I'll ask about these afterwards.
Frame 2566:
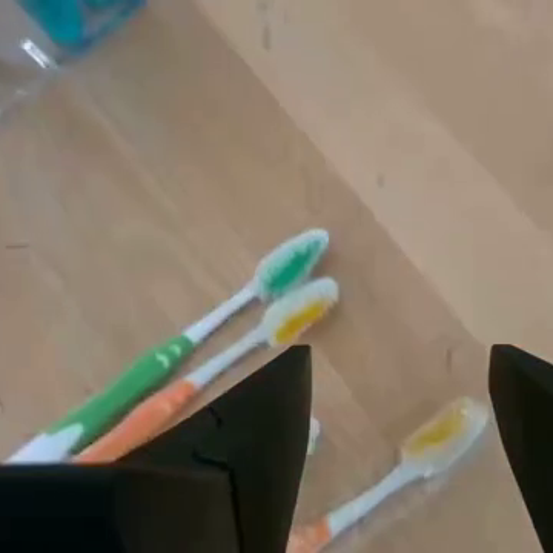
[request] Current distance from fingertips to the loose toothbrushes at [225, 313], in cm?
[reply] 9.8cm
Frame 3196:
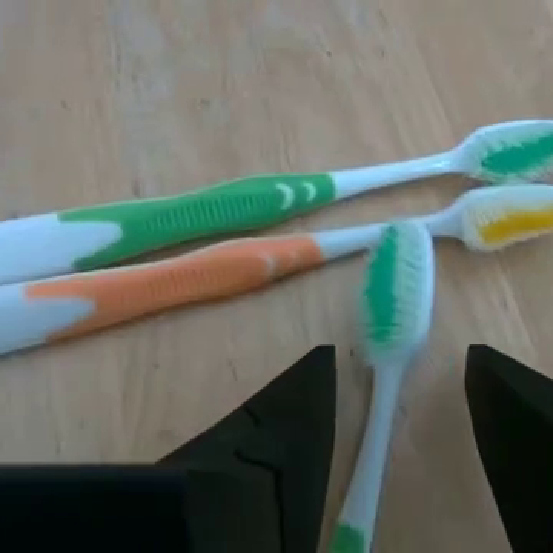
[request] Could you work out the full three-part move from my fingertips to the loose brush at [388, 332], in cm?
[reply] 0.3cm to the left, 1.1cm up and 0.6cm back
